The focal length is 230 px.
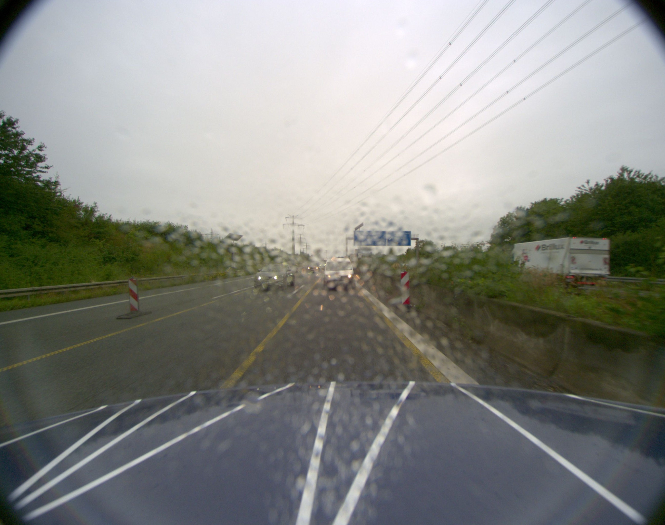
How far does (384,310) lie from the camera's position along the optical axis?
7813 mm

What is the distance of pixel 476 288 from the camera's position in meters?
5.17

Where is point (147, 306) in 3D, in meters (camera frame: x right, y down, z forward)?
(-7.69, 1.73, 9.65)

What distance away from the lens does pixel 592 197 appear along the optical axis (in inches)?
1026

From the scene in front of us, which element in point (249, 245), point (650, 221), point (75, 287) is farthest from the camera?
point (249, 245)

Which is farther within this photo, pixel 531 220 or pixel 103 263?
pixel 531 220

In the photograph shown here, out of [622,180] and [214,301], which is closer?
[214,301]

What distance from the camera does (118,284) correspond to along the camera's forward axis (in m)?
14.1

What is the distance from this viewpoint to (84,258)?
640 inches

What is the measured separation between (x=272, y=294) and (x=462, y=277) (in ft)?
30.7

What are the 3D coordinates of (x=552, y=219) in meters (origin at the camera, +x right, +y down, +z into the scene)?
(30.17, -6.24, 32.23)

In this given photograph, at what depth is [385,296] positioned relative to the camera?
10646mm

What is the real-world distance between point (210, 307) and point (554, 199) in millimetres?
49527

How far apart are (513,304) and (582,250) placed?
14.9 m

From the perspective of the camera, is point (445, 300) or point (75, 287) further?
point (75, 287)

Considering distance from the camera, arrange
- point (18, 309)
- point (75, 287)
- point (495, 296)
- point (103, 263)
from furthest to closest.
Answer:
point (103, 263)
point (75, 287)
point (18, 309)
point (495, 296)

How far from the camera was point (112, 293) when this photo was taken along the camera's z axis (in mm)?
13273

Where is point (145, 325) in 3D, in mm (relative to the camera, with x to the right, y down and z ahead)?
(-5474, 1741, 6769)

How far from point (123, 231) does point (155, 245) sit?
3.39 meters

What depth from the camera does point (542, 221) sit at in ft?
105

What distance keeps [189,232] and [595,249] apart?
43.2 m

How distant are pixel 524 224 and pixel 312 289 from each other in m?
40.9

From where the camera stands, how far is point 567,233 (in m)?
29.5
